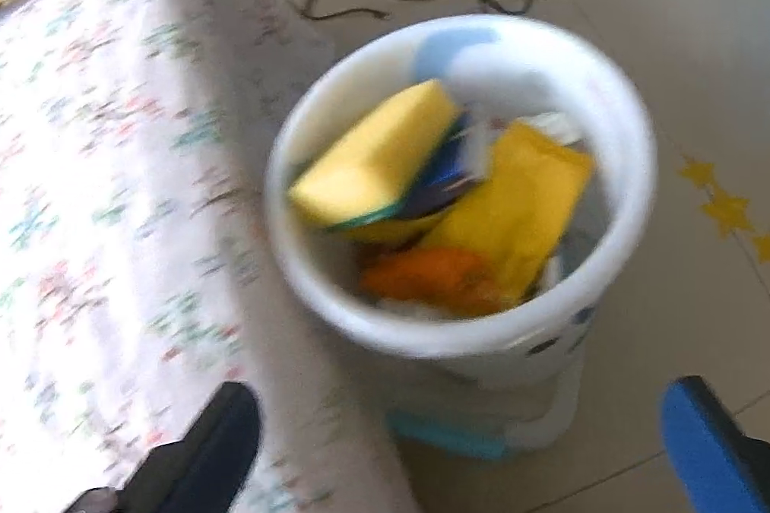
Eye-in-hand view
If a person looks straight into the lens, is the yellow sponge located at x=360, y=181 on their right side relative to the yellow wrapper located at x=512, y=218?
yes
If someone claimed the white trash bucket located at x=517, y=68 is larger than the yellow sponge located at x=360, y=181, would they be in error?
no
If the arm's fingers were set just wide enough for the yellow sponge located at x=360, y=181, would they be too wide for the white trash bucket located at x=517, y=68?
no
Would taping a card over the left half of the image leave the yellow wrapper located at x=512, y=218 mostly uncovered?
yes
